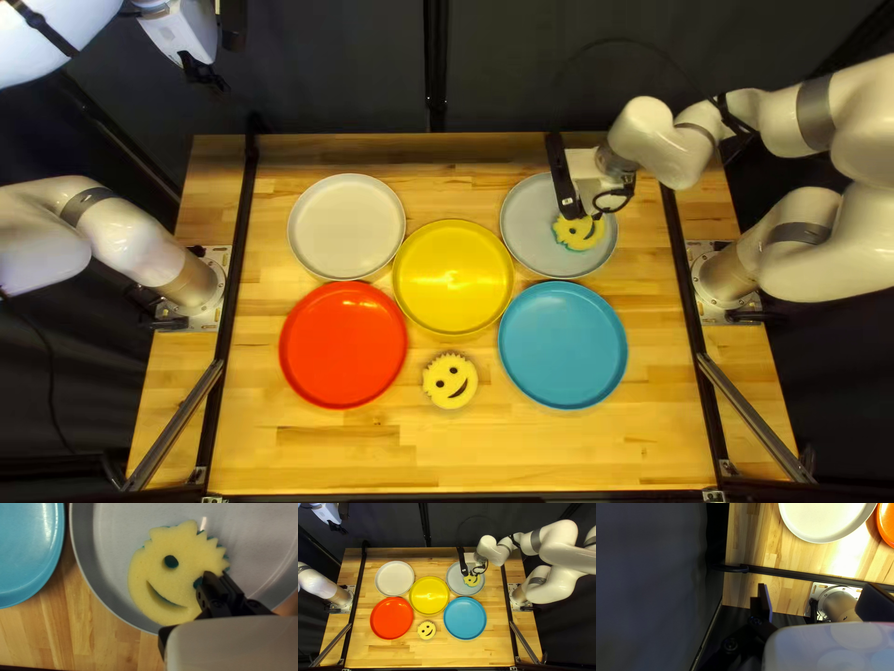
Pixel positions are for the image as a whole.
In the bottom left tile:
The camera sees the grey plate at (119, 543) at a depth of 18.5 cm.
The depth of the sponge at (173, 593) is 16.1 cm.
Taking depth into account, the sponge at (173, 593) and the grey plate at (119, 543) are 8.2 cm apart.
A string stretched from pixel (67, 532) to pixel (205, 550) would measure 14.9 cm.
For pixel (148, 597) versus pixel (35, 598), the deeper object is pixel (35, 598).
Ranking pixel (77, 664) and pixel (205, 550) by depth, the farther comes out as pixel (77, 664).
